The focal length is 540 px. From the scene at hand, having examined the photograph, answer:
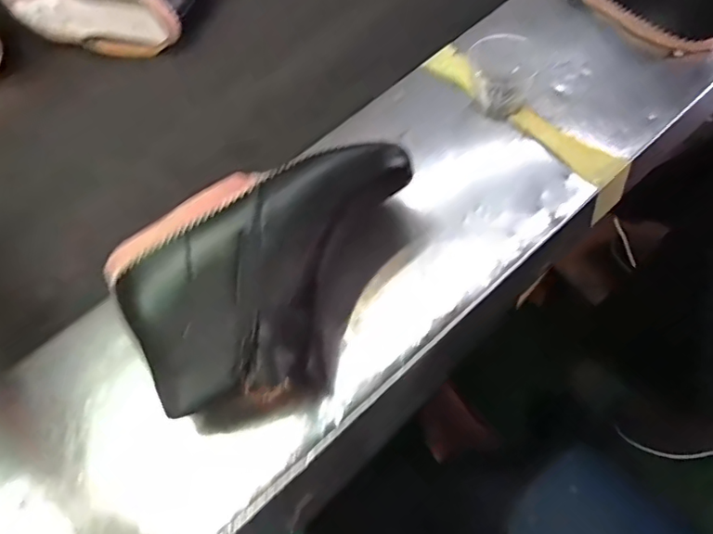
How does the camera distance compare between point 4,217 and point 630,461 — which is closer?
point 4,217

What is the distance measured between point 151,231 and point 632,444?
89.3 centimetres

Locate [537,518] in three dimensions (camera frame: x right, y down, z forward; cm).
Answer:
(17.5, 24.3, 51.4)

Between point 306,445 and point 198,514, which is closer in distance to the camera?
point 306,445

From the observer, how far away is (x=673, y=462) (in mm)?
895

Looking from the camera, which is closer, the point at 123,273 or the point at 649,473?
the point at 123,273

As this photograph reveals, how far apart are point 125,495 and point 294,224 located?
279mm

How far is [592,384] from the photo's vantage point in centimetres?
94.9

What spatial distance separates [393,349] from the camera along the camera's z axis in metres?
0.43

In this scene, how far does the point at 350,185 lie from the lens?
0.41m

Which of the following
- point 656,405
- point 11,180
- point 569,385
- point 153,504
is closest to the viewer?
point 153,504

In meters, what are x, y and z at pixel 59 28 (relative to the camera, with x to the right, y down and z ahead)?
(-0.355, -0.287, 0.675)

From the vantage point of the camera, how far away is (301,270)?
1.300 feet

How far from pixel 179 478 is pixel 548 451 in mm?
738

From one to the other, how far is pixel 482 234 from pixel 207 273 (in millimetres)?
220

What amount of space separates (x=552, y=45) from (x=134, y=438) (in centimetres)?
53.9

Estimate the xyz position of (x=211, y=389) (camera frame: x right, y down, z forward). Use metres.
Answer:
(-0.099, 0.084, 0.378)

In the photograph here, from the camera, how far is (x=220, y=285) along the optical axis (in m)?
0.38

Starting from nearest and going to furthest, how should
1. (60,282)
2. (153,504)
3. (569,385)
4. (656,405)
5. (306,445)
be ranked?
(306,445), (153,504), (60,282), (656,405), (569,385)

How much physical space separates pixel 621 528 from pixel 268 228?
1.361 ft

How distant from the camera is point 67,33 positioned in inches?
26.71

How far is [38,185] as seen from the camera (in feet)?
2.00

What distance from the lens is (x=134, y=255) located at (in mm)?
396
